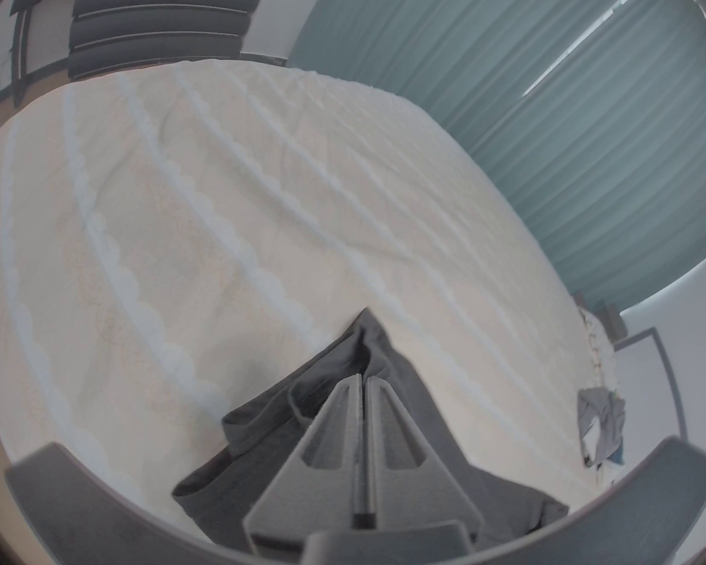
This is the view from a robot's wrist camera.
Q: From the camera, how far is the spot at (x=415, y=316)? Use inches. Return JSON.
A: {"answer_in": 8.6}
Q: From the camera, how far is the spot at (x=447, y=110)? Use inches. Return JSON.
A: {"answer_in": 42.9}
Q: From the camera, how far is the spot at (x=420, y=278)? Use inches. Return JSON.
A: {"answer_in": 9.8}
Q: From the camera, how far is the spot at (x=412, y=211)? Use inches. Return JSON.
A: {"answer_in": 12.4}
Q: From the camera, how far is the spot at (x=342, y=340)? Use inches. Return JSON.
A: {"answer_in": 6.6}
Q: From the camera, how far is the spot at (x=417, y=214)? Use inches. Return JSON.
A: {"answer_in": 12.5}
